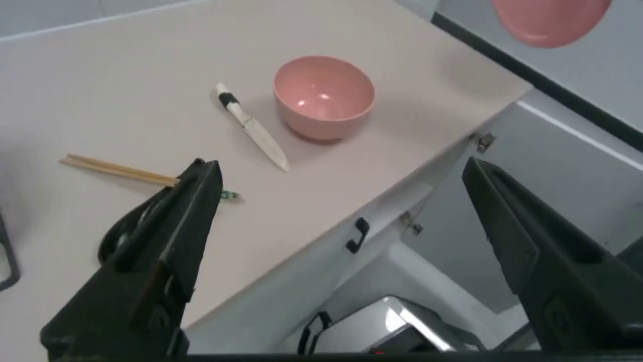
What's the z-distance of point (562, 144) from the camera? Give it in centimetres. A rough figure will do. 66 centimetres
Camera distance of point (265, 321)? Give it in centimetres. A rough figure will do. 63 centimetres
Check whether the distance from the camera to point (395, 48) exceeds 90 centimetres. no
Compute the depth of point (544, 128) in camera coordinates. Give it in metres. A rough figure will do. 0.66 metres
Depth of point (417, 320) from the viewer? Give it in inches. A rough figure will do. 37 inches
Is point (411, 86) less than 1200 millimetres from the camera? yes
